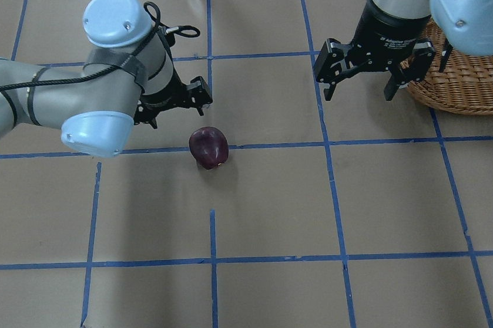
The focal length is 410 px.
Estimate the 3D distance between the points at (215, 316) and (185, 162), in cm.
31.0
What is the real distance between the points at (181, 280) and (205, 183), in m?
0.199
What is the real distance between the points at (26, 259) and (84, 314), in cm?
16.3
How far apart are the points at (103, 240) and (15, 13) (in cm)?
67.2
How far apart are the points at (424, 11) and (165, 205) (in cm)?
56.4
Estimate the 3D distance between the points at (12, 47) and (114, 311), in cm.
70.1
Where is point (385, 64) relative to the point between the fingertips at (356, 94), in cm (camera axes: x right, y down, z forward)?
0.6, -2.8, -8.5
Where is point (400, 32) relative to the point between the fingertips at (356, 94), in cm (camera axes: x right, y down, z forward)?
-0.6, -5.0, -15.2
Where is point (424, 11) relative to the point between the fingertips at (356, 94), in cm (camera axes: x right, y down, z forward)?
0.9, -6.6, -17.5
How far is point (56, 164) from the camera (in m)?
0.892
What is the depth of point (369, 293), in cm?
74.6
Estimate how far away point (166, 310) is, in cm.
75.1
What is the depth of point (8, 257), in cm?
80.7
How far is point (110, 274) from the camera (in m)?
0.786
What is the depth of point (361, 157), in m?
0.858
